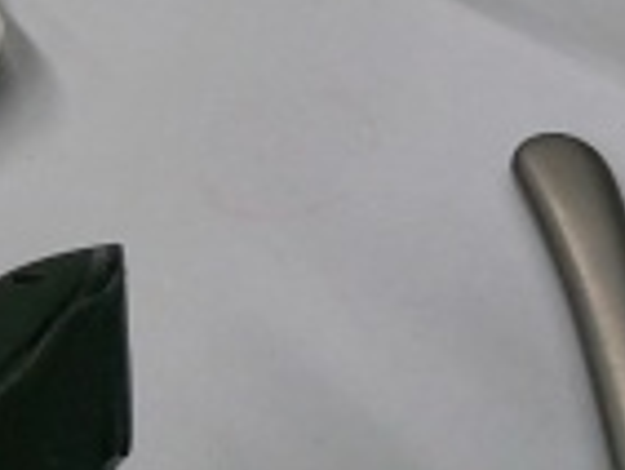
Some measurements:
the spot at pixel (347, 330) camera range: 0.174 m
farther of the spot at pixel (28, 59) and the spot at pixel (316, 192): the spot at pixel (28, 59)
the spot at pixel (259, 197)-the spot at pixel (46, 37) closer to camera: the spot at pixel (259, 197)
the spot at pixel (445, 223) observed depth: 0.186 m
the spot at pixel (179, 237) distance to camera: 0.197 m
